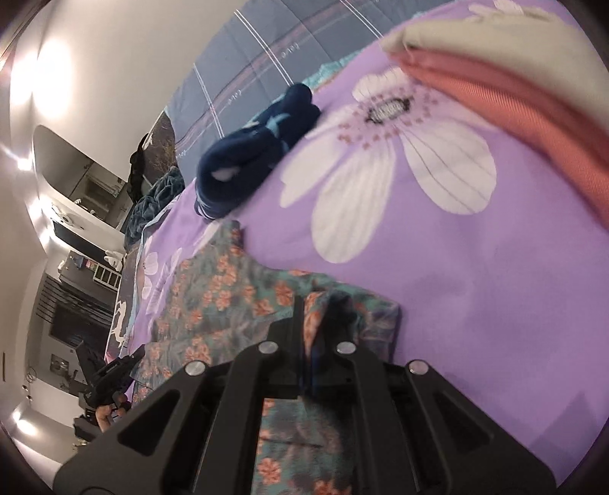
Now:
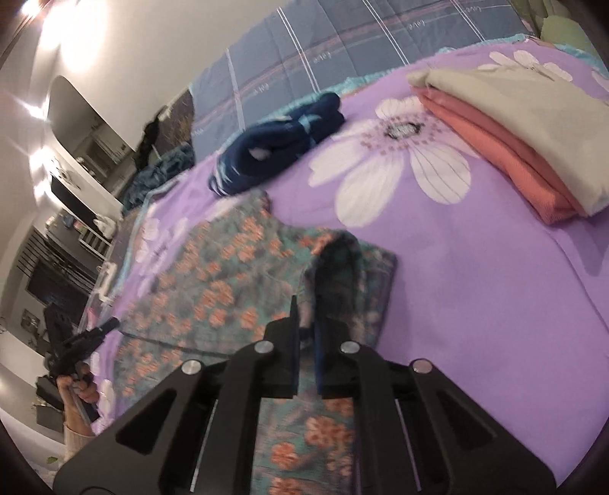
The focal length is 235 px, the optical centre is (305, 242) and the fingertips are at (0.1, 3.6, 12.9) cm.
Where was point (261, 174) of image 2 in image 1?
[235, 195]
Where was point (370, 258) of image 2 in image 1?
[364, 313]
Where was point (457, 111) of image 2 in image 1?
[451, 70]
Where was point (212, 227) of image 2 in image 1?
[191, 266]
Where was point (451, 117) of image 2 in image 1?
[445, 81]
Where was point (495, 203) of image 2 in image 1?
[537, 204]
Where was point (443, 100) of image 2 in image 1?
[431, 60]
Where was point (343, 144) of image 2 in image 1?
[318, 142]
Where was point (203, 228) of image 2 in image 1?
[183, 267]
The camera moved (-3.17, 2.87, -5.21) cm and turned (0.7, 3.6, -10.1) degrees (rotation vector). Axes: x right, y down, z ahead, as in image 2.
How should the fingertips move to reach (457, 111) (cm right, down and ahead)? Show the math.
Same point in image 1: (451, 70)
Lens distortion: too large to triangulate
Depth ≈ 17.2 cm
Right of the camera ≈ 15.3 cm
Down from the camera ≈ -13.2 cm
Offset = (right, down, depth) − fingertips = (15.3, -13.2, 17.2) − (0.1, 3.6, 12.9) = (15.2, -16.8, 4.3) cm
Between the fingers? no
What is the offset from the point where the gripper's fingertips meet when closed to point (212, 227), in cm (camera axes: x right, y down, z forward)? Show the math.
Same point in image 1: (191, 266)
Lens distortion: too large to triangulate
Depth ≈ 30.8 cm
Right of the camera ≈ -12.9 cm
Down from the camera ≈ -2.0 cm
Offset = (right, down, depth) − fingertips = (-12.9, -2.0, 30.8) − (0.1, 3.6, 12.9) = (-13.0, -5.6, 17.9) cm
Between the fingers? no
